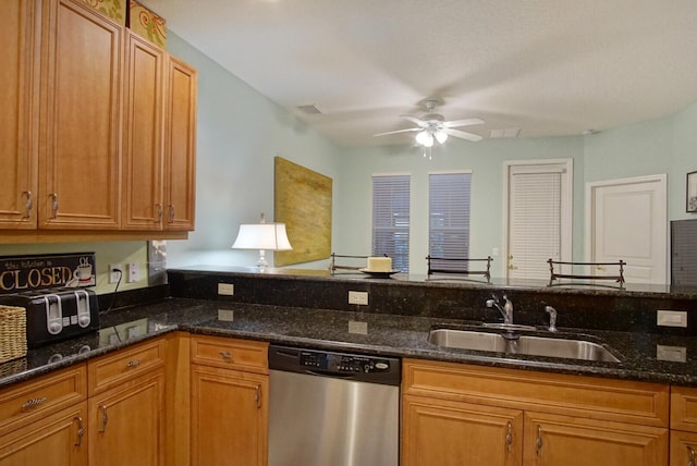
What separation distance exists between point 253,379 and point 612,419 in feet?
4.82

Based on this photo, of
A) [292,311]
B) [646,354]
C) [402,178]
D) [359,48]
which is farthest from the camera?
[402,178]

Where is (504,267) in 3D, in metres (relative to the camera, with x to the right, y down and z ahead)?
(2.22, 0.49, 5.49)

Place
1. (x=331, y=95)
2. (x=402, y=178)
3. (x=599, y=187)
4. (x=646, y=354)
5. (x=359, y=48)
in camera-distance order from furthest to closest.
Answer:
1. (x=402, y=178)
2. (x=599, y=187)
3. (x=331, y=95)
4. (x=359, y=48)
5. (x=646, y=354)

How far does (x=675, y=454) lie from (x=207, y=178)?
9.91ft

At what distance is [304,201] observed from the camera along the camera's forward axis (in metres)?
4.64

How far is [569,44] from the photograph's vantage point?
2.70 meters

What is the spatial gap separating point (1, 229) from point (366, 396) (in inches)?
61.7

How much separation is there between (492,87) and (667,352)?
8.70 ft

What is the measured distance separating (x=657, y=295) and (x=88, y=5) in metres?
2.98

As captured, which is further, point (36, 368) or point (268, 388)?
point (268, 388)

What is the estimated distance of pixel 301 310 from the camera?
2326mm

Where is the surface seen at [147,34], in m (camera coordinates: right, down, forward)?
(-1.23, -1.21, 2.36)

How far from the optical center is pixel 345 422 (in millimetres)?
1695

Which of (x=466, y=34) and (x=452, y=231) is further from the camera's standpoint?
(x=452, y=231)

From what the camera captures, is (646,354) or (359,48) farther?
(359,48)

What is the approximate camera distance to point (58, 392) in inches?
55.4

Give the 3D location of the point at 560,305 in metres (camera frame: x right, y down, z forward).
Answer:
(1.08, 0.37, 1.97)

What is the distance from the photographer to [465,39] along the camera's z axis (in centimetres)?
268

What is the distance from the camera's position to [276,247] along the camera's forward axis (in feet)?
9.87

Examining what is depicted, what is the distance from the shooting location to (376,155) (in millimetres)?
6008

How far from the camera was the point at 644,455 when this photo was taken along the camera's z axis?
1.37 metres

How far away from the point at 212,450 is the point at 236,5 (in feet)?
8.06
